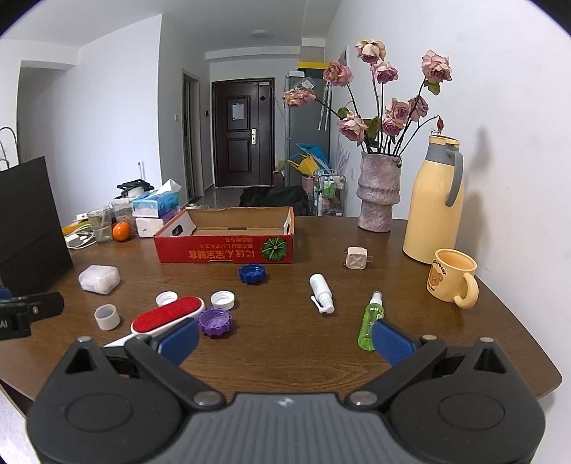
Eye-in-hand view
Depth of the surface at (229, 187) from the viewer?
a. 4.875m
b. 1.440m
c. 2.649m
a
Taking the surface at (504, 224) as the reference, how far behind it is the surface at (62, 205) in depth?
a. 4.810m
b. 2.252m
b
farther from camera: the surface at (403, 167) or the surface at (314, 160)?
a. the surface at (403, 167)
b. the surface at (314, 160)
b
Depth reading at the surface at (309, 360)?
a. 0.238m
b. 0.163m
c. 0.348m
c
Checking: how far is the surface at (141, 283) from my camera right now?
a. 0.288m
b. 0.516m
c. 0.161m
d. 0.925m
b
